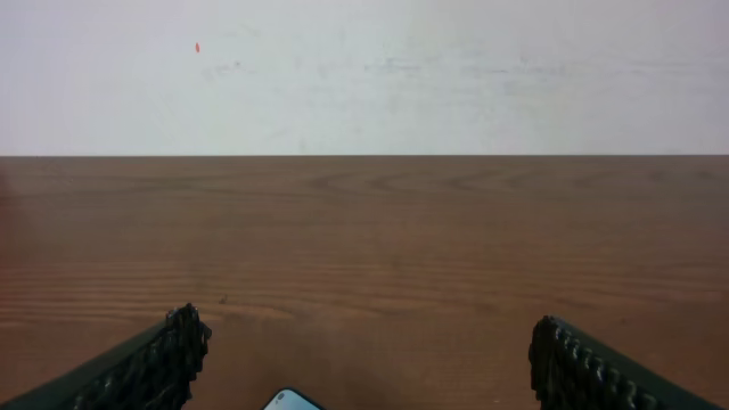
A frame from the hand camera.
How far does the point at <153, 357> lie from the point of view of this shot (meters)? 0.077 m
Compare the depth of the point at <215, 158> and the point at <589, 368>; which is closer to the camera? the point at <589, 368>
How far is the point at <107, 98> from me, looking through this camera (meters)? 0.553 m
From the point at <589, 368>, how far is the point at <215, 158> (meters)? 0.611 m
